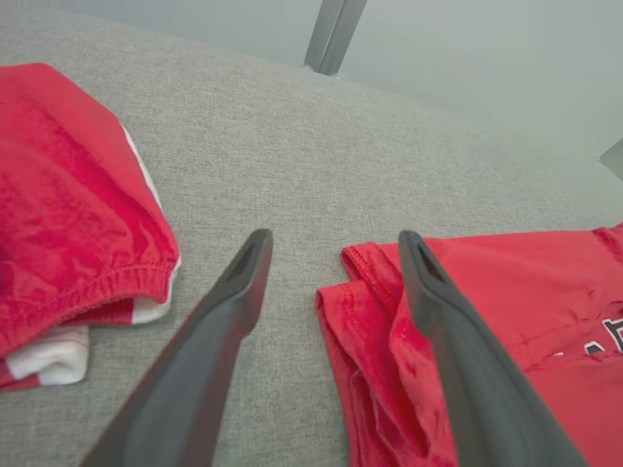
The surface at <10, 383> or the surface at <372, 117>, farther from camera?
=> the surface at <372, 117>
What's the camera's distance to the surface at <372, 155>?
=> 26 cm
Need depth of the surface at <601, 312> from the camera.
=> 23 cm
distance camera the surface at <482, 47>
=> 64 cm
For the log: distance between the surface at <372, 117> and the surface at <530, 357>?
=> 24 cm
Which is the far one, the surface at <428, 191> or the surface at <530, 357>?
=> the surface at <428, 191>
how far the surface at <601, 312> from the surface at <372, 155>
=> 22 cm
